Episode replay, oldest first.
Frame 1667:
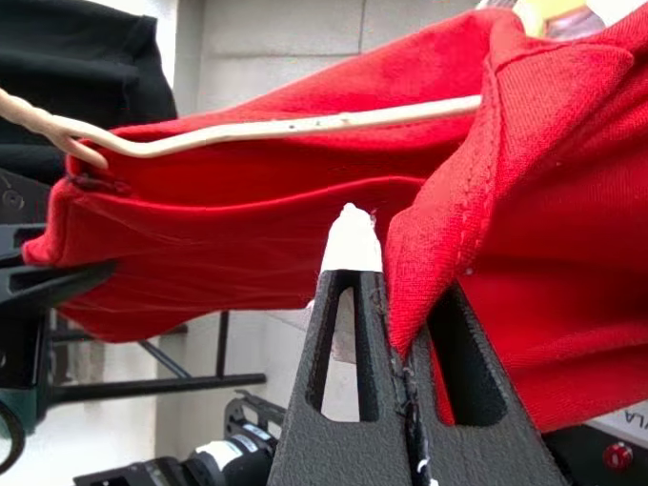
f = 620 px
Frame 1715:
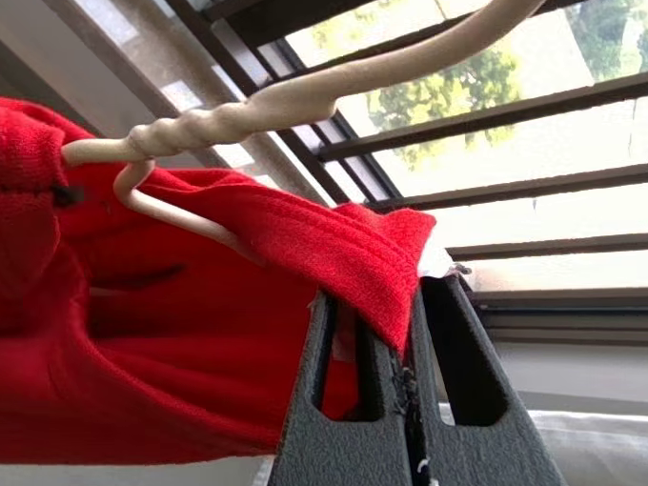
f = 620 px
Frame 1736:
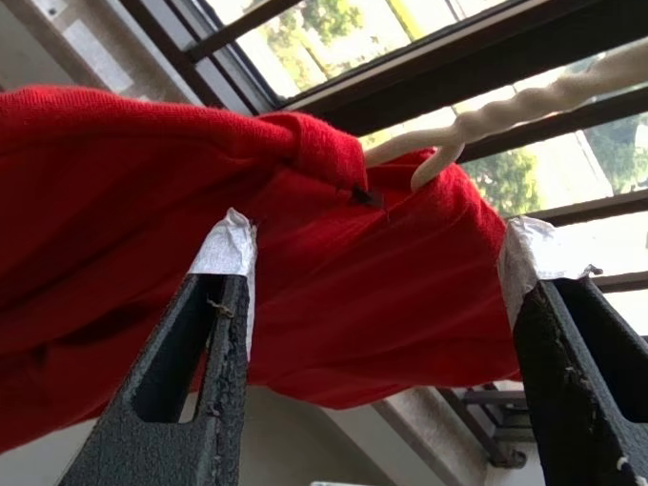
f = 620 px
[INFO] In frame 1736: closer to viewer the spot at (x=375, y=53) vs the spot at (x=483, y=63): the spot at (x=483, y=63)
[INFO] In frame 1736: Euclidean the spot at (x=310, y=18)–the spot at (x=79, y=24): 294 mm
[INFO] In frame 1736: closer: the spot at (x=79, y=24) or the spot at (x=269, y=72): the spot at (x=79, y=24)
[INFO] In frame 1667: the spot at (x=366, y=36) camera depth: 1271 mm
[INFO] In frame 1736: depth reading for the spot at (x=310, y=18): 838 mm
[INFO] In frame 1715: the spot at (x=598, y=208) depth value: 921 mm
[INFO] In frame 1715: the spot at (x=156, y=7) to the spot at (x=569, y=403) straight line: 957 mm
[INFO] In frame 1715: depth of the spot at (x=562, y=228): 979 mm
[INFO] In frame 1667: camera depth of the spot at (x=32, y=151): 682 mm
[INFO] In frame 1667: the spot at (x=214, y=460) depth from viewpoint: 683 mm
